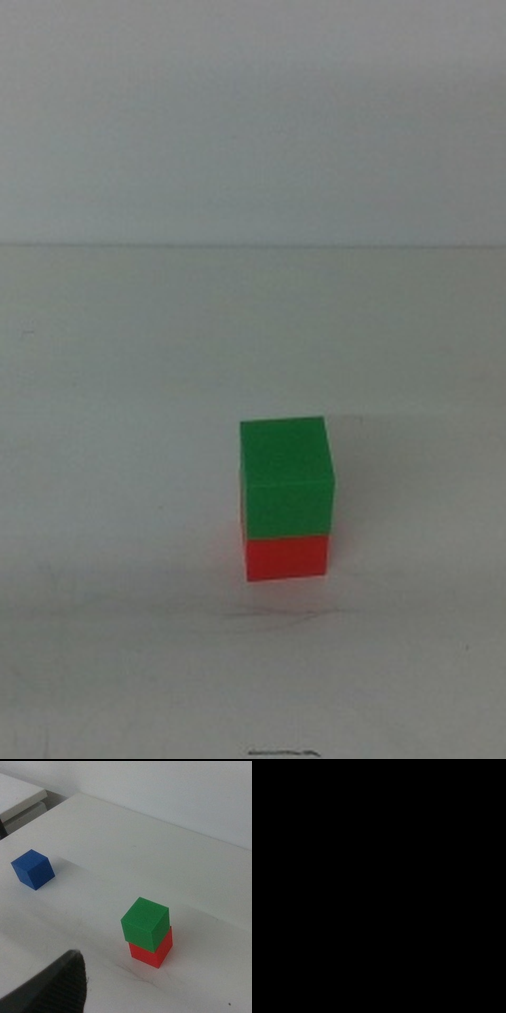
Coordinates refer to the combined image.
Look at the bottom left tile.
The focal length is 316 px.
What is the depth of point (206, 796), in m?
0.667
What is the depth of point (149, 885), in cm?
63.0
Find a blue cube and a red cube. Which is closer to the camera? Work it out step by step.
Blue cube: pixel (32, 869), depth ≈ 59.0 cm
Red cube: pixel (156, 958), depth ≈ 48.2 cm
Compare the depths: 48.2 < 59.0
Answer: red cube
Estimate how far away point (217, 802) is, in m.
0.661
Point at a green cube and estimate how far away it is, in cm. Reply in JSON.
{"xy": [145, 920], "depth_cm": 44.3}
